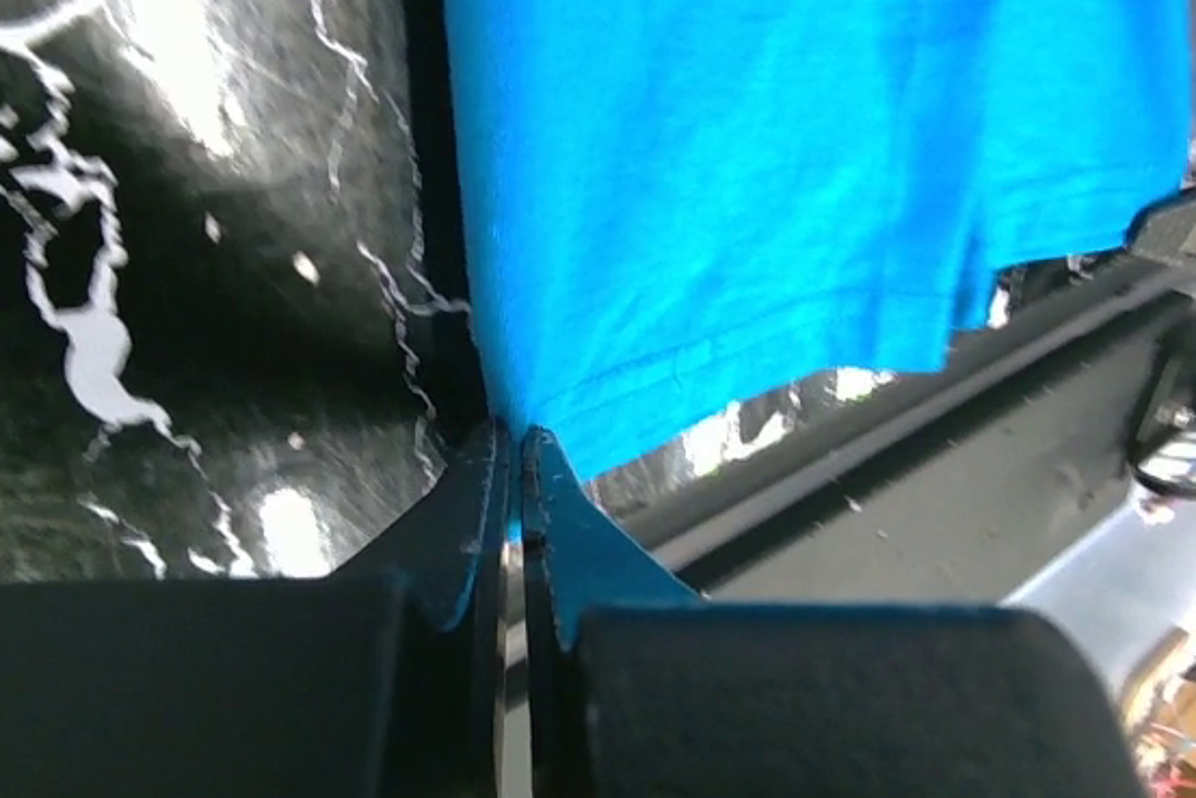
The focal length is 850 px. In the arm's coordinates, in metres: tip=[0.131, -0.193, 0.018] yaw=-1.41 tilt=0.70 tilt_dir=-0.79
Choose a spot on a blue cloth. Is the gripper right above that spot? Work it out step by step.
Blue cloth: at (801, 70)
Spot straight below the gripper: (517, 445)
Error right in the image ~ 0.065 m
Error up in the image ~ 0.058 m
Image right, in the arm's axes = (cos(yaw), sin(yaw)) = (cos(-1.41), sin(-1.41)) = (0.160, -0.987)
Image up, in the arm's axes = (-sin(yaw), cos(yaw)) = (0.987, 0.160)
Move = error right * image right + error up * image up = 0.065 * (0.160, -0.987) + 0.058 * (0.987, 0.160) = (0.068, -0.055) m
New position = tip + move = (0.131, -0.193) + (0.068, -0.055) = (0.199, -0.248) m
Length of the move = sqrt(0.068**2 + (-0.055)**2) = 0.087 m
Lined up (within 0.02 m)? 0.087 >= 0.02, so no
